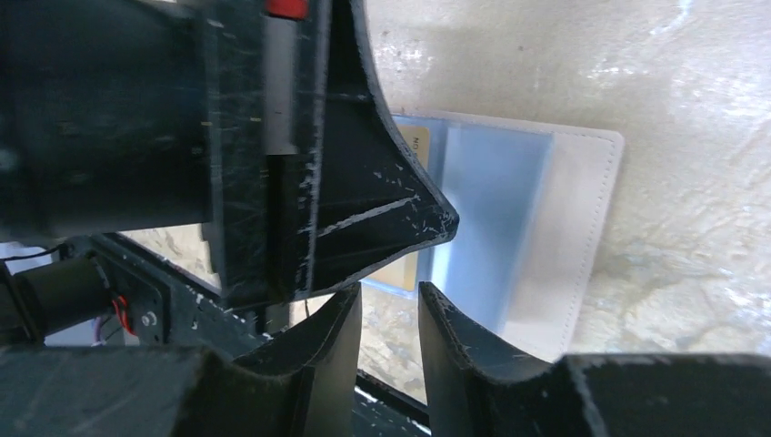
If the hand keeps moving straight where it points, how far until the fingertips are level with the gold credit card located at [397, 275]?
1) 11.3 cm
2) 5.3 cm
2

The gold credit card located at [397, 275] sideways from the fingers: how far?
Right 0.5 cm

